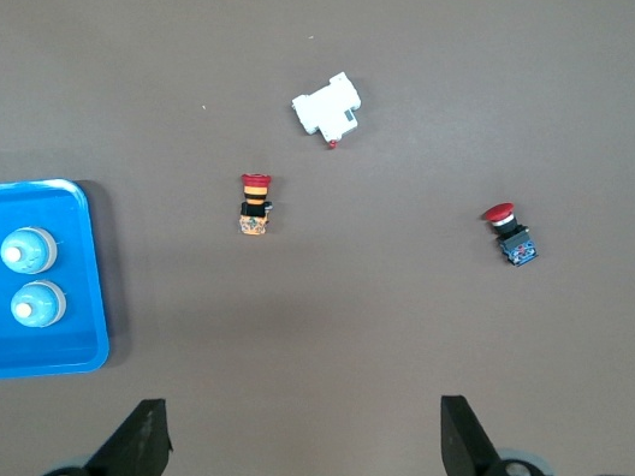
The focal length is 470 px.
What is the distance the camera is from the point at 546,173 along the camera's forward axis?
1.955ft

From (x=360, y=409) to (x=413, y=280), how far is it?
0.20 metres

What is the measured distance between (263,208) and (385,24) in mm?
282

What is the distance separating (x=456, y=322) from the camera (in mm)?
628

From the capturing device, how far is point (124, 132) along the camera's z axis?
2.057 feet

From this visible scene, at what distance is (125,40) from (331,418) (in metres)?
0.58

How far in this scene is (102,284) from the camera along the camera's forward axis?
65.5 cm

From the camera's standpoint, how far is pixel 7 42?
2.042ft

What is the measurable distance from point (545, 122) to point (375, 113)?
0.22 metres

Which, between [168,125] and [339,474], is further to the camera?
[339,474]

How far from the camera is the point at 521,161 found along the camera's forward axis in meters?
0.60

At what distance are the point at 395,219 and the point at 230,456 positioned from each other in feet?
1.36

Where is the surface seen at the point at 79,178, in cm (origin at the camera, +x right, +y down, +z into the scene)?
(-32.1, -8.1, 63.9)

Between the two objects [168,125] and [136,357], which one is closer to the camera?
[168,125]

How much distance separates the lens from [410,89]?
596 mm

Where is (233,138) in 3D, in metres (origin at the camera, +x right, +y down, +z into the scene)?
(-0.110, -0.131, 0.618)

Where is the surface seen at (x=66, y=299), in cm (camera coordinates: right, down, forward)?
(-35.0, 8.7, 66.0)

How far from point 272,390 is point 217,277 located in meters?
0.18

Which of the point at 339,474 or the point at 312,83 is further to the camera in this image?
the point at 339,474

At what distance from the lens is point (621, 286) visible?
0.61 meters

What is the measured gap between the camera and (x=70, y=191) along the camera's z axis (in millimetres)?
609
